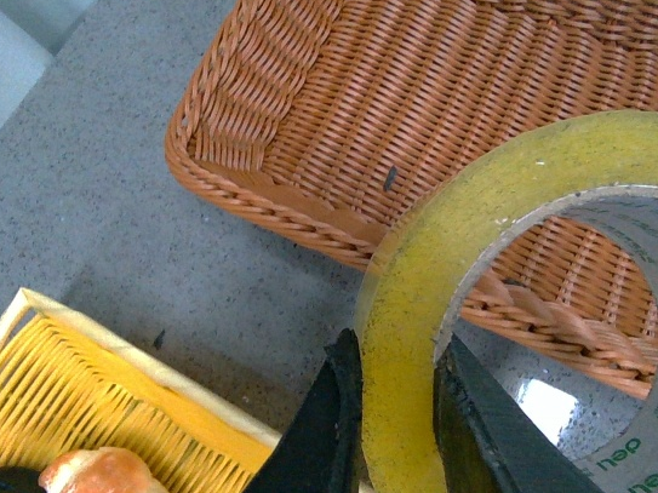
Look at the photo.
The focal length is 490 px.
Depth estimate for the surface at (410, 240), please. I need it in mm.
Approximately 94 millimeters.
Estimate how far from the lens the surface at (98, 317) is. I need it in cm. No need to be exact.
Approximately 33 centimeters.
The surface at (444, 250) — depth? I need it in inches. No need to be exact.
Approximately 4 inches.
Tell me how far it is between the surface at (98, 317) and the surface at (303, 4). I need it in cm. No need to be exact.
Approximately 25 centimeters.
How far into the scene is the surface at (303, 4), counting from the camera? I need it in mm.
Approximately 316 millimeters.
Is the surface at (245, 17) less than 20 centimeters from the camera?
Nope.
